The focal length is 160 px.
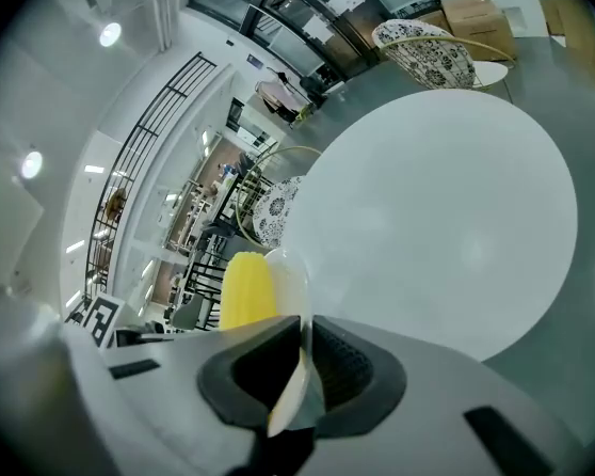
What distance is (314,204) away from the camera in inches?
13.75

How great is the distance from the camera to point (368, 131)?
0.301 metres

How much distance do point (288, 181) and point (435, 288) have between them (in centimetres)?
83.3

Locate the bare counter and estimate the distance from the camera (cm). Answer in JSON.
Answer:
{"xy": [438, 218], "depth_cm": 14.2}

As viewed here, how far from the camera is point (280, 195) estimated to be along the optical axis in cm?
84.1

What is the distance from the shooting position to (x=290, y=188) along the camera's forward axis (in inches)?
32.94

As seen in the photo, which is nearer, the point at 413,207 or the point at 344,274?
the point at 413,207

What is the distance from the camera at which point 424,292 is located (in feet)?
0.412

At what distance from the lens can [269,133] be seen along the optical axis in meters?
4.537

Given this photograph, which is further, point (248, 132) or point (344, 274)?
point (248, 132)

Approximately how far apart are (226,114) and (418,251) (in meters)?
6.594

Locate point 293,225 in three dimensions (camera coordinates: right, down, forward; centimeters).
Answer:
(-0.9, -2.9, 37.4)

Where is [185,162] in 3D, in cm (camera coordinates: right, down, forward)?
(-335.2, -222.1, 407.6)

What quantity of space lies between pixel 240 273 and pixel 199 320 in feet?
7.114

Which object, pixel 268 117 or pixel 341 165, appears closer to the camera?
pixel 341 165

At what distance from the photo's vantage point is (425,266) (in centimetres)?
13.6

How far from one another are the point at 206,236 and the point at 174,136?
2725 millimetres

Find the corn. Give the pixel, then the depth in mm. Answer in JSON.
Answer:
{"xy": [247, 290], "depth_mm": 150}

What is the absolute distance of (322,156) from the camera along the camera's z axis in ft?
1.342
